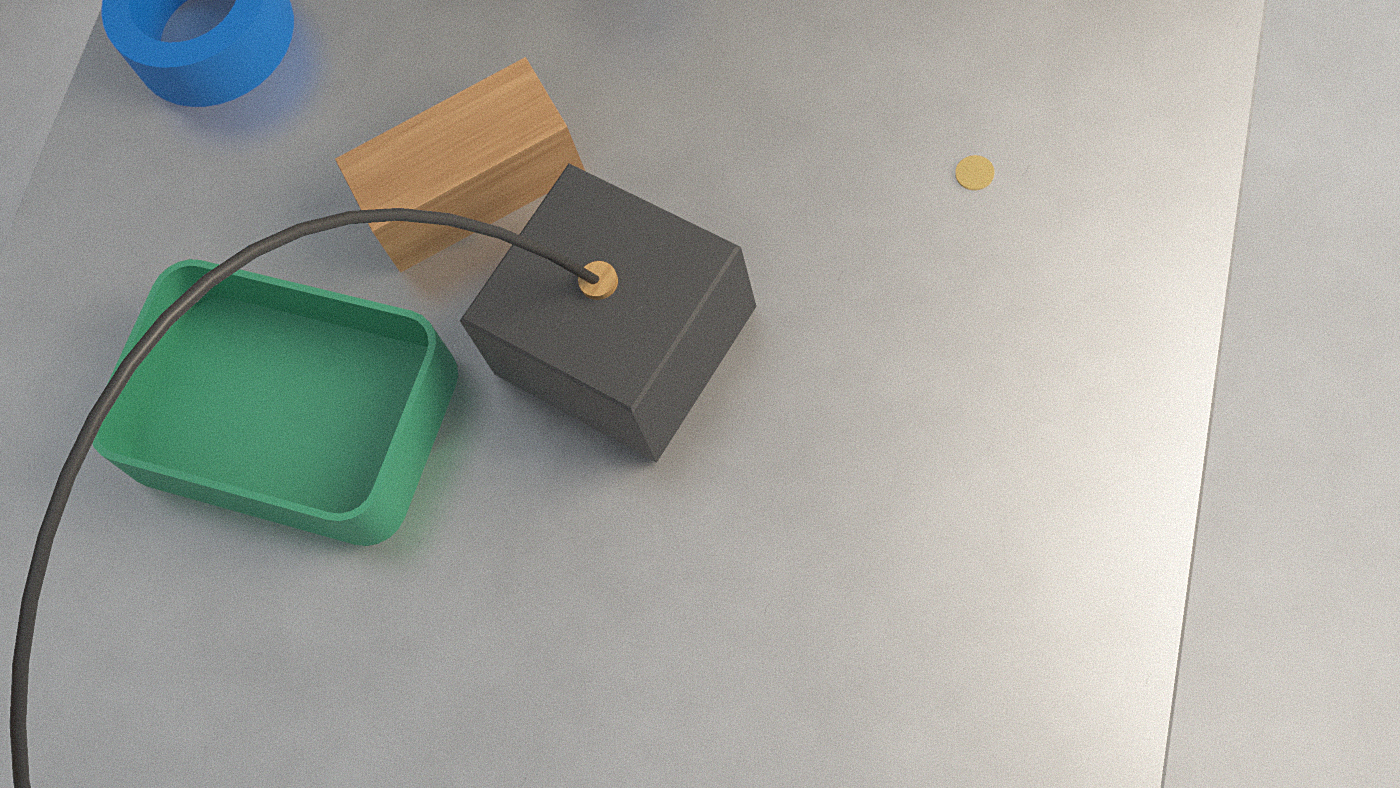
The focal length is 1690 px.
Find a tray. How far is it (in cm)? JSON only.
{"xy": [283, 403], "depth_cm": 103.6}
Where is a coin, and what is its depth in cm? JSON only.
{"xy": [974, 172], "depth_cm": 103.0}
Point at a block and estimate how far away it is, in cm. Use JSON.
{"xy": [462, 161], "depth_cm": 102.1}
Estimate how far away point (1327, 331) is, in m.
1.73
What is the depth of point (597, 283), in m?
0.94
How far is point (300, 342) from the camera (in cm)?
105.1
